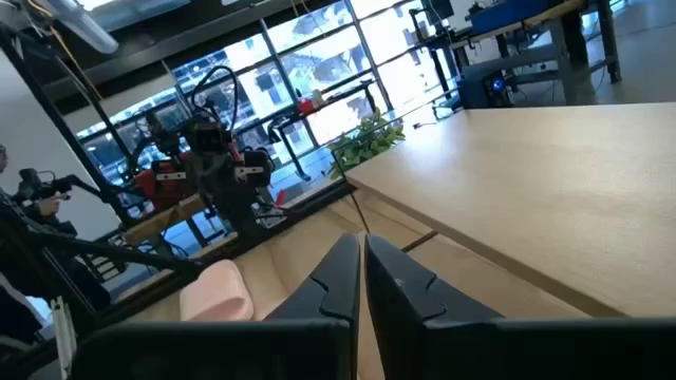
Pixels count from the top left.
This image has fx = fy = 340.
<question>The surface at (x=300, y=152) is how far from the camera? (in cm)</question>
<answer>Approximately 449.6 cm.</answer>
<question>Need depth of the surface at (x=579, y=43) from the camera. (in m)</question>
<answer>Approximately 2.864 m.</answer>
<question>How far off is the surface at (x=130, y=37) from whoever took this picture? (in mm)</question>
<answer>Approximately 3732 mm.</answer>
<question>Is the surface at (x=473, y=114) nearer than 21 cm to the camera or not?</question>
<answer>No.</answer>
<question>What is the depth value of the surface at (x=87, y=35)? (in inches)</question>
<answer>Approximately 111.8 in.</answer>
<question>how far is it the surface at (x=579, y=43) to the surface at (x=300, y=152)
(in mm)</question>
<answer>Approximately 3078 mm.</answer>
